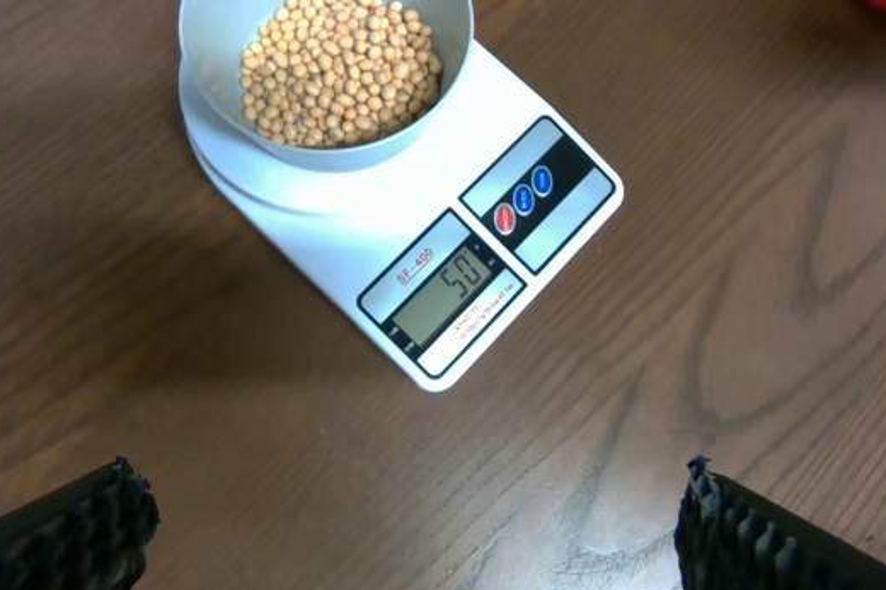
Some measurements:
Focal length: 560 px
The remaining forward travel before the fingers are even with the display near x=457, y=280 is 180 mm.
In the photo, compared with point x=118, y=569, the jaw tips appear higher.
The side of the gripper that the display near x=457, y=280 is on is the right.
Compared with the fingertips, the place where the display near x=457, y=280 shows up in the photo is higher.
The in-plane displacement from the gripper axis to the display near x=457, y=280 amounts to 18 mm right and 36 mm down.
